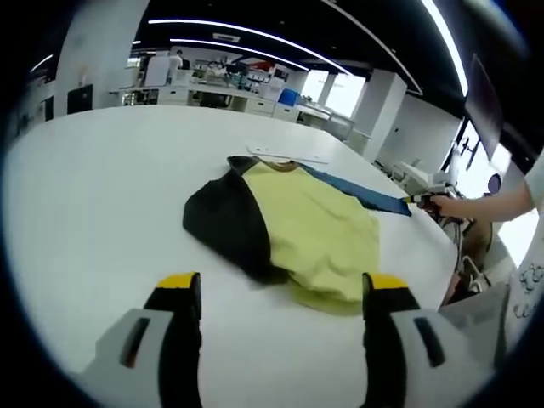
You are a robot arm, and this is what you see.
How long would a straight line from the yellow garment at (314, 229) to pixel (177, 89) be? Tell me briefly.
=> 228.3 cm or so.
Quick one: the yellow garment at (314, 229) or pixel (395, 87), which is farther out from the camera? Answer in a sentence.
=> It would be pixel (395, 87).
Pixel (408, 93) is how far from the camera? Tell me briefly.
=> About 370.8 cm from the camera.
Give me the depth of pixel (323, 63). Tell me briefly.
=> Close to 527.3 cm.
I want to know how far pixel (153, 155) is from the camera. Tell me briefly.
=> Approximately 33.5 cm.
How much distance separates the camera from pixel (274, 304)? Tell me briefly.
=> About 17.9 cm from the camera.
From the camera, how far is pixel (285, 180)? Tell me briefly.
=> Roughly 41.0 cm.
What's the distance to pixel (177, 89) from the camera position? Tell me briefly.
=> Approximately 158.9 cm.
